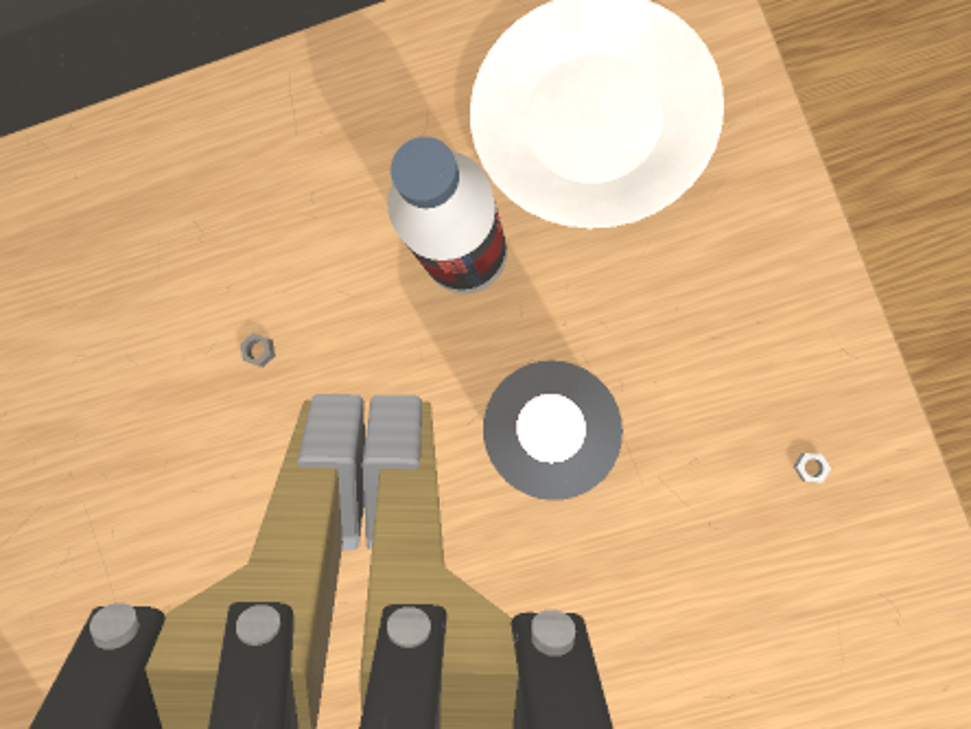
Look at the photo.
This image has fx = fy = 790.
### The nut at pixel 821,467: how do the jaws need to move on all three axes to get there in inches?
Right: 9 inches, down: 9 inches, forward: 10 inches.

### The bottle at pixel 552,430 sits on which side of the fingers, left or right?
Right.

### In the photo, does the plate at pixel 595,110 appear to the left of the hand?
No.

